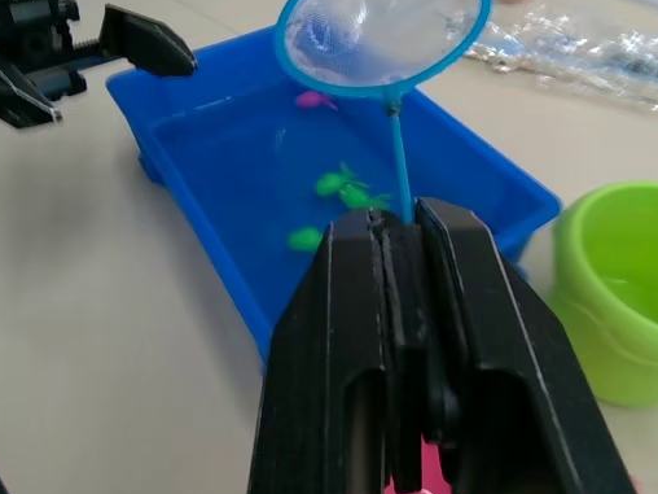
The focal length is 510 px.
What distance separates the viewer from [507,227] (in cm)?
30.7

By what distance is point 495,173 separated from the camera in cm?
30.3

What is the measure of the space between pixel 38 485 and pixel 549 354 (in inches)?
11.73

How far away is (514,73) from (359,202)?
10.21 inches

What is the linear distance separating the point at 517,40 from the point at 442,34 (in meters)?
0.39

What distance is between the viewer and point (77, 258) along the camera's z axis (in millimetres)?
364

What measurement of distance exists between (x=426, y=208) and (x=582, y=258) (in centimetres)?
17.5

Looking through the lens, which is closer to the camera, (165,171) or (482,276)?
(482,276)

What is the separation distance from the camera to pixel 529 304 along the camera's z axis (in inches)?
2.49

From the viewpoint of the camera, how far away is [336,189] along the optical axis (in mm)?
365

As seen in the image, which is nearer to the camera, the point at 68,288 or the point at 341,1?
the point at 341,1

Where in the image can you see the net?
(385, 18)

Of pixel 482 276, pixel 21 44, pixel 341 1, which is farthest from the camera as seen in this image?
pixel 21 44

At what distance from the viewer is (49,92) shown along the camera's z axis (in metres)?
0.29

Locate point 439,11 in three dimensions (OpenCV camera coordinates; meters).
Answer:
(0.040, -0.085, 0.179)

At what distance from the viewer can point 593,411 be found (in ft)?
0.19

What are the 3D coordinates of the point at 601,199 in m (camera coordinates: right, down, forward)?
(0.138, -0.024, 0.246)

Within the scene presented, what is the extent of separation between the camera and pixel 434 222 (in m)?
0.08
